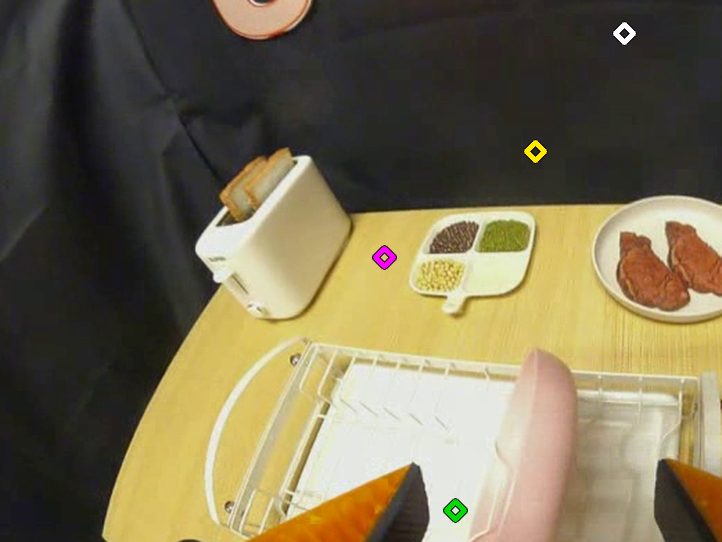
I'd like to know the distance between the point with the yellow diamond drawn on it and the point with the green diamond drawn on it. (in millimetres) 545 millimeters
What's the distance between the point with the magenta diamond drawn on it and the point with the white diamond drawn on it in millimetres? 463 millimeters
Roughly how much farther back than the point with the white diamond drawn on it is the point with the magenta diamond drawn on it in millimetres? 247 millimeters
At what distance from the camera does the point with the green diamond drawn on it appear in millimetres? 334 millimeters
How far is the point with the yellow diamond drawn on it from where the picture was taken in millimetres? 605 millimeters
